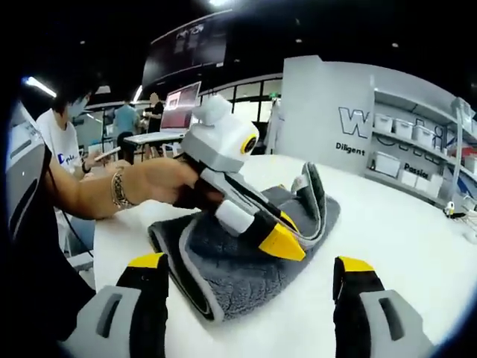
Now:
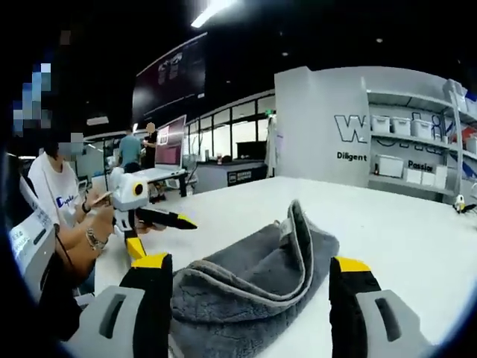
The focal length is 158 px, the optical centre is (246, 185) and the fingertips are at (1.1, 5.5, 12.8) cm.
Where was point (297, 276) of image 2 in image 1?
[313, 223]
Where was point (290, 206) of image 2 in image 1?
[305, 165]
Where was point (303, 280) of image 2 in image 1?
[319, 227]
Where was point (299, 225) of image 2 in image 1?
[313, 181]
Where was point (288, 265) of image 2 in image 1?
[303, 213]
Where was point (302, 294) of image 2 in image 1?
[317, 240]
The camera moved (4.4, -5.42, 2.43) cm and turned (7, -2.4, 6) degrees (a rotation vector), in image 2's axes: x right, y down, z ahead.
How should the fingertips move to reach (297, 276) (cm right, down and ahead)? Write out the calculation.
Match in image 1: (313, 223)
Lens distortion: too large to triangulate
Depth: about 18.0 cm
Right of the camera: about 6.9 cm
Down from the camera: about 12.3 cm
From the fingertips = (right, down, depth) - fingertips = (6.9, 12.3, 18.0) - (1.1, 5.5, 12.8) = (5.8, 6.8, 5.2) cm
If I closed now, would that point be between the fingertips? no
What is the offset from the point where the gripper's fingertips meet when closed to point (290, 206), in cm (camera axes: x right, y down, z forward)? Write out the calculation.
Match in image 1: (305, 165)
Lens distortion: too large to triangulate
Depth: about 27.5 cm
Right of the camera: about 7.8 cm
Down from the camera: about 3.9 cm
From the fingertips = (right, down, depth) - fingertips = (7.8, 3.9, 27.5) - (1.1, 5.5, 12.8) = (6.7, -1.6, 14.7) cm
If I closed now, would that point be between the fingertips? no
